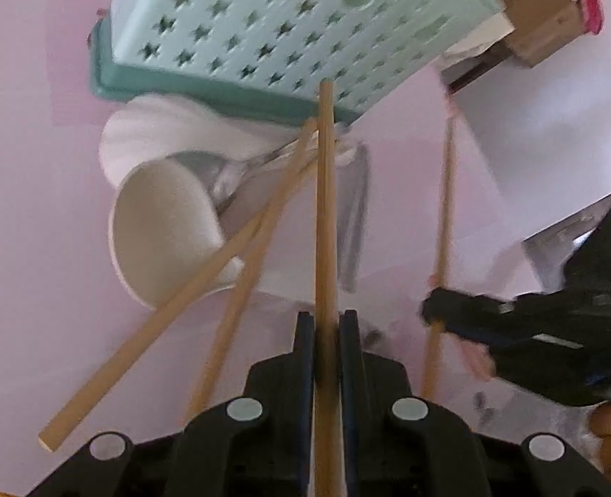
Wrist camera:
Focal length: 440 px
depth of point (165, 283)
Around 0.149 m
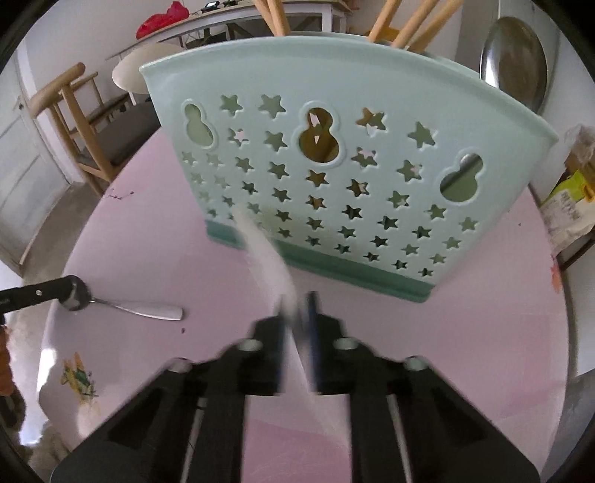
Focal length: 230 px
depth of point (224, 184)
Around 0.130 m
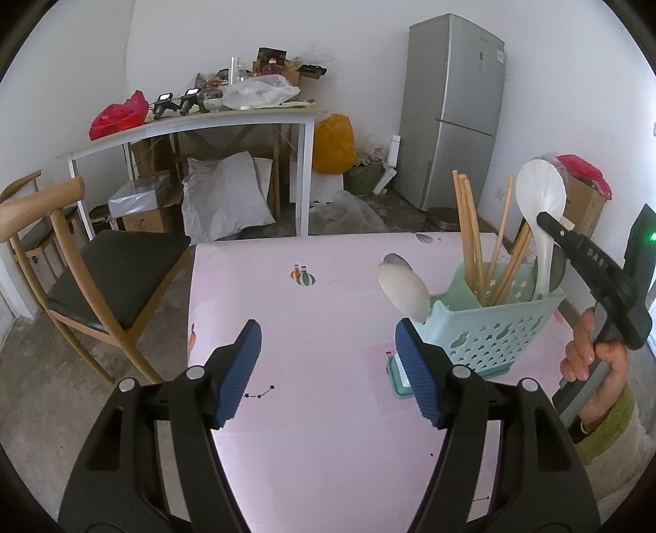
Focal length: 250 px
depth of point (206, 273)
Around 0.397 m
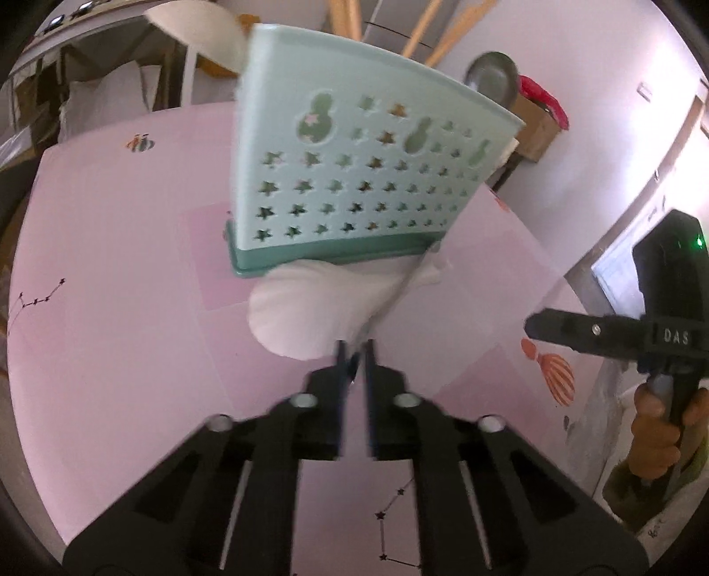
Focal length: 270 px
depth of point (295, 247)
Around 0.163 m
